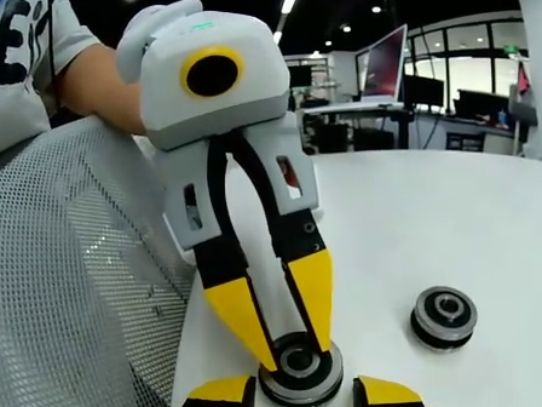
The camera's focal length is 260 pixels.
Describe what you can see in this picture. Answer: A white gripper with yellow-tipped fingers is at a round metal part on a white table, with a similar part to the right, a grey mesh container on the left, and desks and screens in the background.
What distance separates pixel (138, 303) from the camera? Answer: 0.20 metres
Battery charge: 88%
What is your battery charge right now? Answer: My battery charge is 88%.
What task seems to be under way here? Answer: Gripping a round metal part
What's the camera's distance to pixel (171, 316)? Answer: 0.21 metres
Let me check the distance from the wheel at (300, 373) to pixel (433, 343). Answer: 0.08 metres
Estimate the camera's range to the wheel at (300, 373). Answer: 0.10 metres
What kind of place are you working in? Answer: It looks like an indoor office or lab with desks and monitors in the background.
